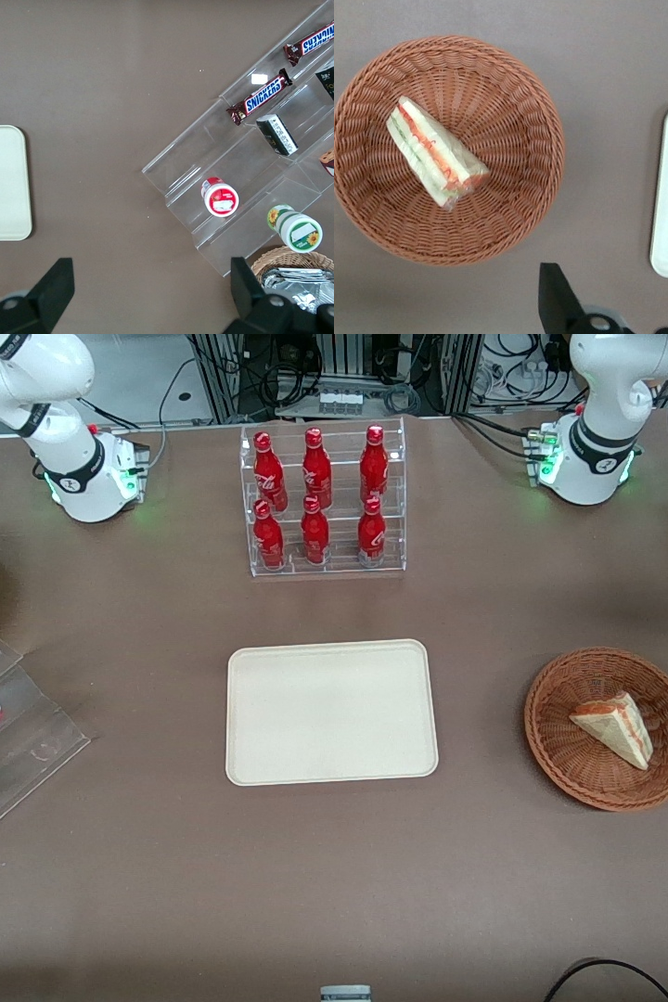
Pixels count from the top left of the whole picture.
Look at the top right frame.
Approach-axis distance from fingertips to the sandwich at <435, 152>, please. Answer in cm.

24.9 centimetres

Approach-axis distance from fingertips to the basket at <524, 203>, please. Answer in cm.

32.1 centimetres

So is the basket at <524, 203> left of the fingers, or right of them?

right

